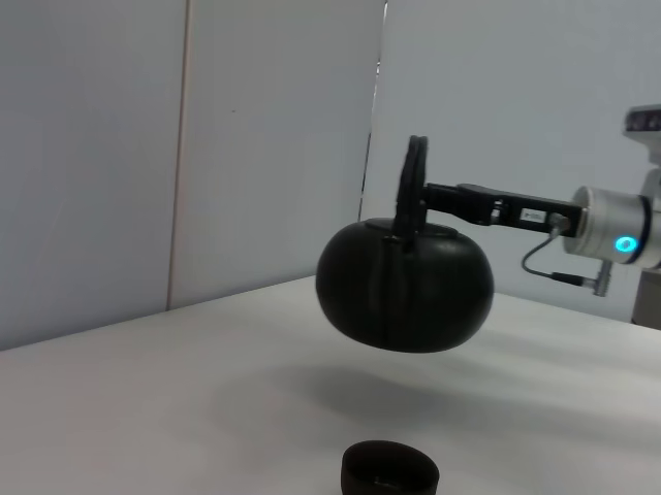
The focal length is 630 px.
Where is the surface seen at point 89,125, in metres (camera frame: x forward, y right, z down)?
(0.532, -0.196, -0.105)

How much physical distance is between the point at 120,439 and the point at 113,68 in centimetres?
31.6

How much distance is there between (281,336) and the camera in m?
0.61

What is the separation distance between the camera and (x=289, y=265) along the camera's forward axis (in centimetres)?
84.2

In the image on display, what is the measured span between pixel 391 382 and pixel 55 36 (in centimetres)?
38.4

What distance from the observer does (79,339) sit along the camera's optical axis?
0.55m

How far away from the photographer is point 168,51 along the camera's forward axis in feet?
1.94

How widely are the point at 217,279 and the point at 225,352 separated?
0.18 metres

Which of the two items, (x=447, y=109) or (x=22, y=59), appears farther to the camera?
(x=447, y=109)

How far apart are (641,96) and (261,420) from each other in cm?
64.8

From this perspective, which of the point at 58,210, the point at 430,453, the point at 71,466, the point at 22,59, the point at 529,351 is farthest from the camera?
the point at 529,351

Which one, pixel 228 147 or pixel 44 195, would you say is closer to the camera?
pixel 44 195

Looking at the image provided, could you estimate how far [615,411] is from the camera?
1.690ft

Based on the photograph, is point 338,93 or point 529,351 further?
point 338,93

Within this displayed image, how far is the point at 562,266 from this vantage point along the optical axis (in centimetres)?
86.5

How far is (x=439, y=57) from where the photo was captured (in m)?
0.91

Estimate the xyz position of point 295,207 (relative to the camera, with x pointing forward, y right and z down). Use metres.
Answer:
(0.827, -0.036, -0.056)

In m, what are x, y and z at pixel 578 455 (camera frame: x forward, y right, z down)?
(0.434, 0.174, 0.141)

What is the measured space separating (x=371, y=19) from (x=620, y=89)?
34.7 cm

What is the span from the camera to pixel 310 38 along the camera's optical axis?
782mm

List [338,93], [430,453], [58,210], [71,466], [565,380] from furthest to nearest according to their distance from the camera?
1. [338,93]
2. [565,380]
3. [58,210]
4. [430,453]
5. [71,466]

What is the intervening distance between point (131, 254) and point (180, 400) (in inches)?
7.82

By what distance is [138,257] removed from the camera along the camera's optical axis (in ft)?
2.00
